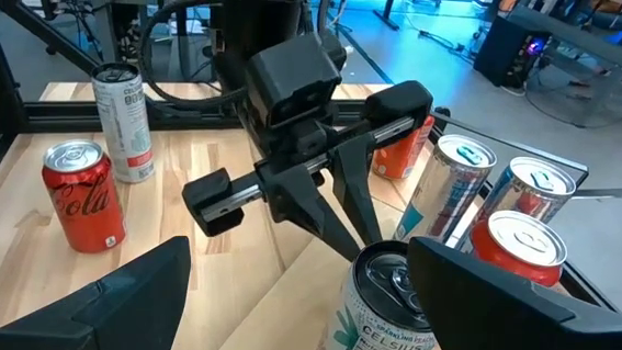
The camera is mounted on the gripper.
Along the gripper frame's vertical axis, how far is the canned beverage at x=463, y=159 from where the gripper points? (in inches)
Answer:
down 1.0
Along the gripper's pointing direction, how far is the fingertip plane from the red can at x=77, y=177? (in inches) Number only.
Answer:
9.0
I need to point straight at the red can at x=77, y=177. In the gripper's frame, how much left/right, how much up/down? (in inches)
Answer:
left 7.9; down 1.9
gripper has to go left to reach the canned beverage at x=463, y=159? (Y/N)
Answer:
N
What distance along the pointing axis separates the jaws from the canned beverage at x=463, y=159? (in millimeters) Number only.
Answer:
208
